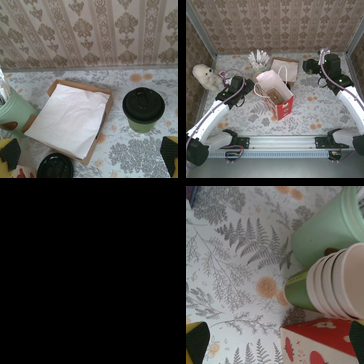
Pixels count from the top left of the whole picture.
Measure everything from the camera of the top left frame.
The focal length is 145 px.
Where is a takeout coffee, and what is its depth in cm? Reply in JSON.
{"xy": [143, 109], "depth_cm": 30.1}
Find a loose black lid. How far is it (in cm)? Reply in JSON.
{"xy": [55, 168], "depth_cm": 36.3}
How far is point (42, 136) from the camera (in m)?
0.398
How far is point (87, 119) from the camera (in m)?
0.398
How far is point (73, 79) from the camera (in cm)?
57.5
